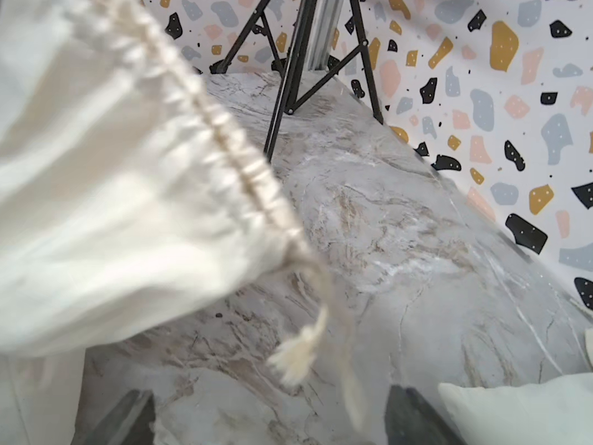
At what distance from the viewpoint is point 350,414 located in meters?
0.316

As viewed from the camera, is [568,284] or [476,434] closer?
[476,434]

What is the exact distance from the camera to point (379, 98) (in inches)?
27.96

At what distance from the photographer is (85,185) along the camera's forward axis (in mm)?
92

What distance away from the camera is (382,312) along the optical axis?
39.5cm

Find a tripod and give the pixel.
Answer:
[314, 8]

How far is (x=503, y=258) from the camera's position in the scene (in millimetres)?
492

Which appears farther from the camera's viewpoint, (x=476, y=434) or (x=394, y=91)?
(x=394, y=91)

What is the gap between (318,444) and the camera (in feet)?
0.978

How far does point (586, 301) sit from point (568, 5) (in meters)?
0.332

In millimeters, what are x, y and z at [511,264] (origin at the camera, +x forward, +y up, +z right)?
(489, -47, 267)

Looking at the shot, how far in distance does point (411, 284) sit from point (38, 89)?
404 millimetres

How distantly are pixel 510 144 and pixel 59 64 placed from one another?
57.2 centimetres

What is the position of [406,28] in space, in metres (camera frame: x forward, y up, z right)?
(0.629, 0.311, 0.185)

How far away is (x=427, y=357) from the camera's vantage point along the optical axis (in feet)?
1.218

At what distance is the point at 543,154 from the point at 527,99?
71 millimetres

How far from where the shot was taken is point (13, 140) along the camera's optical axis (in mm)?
89

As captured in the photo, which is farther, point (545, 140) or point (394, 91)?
point (394, 91)
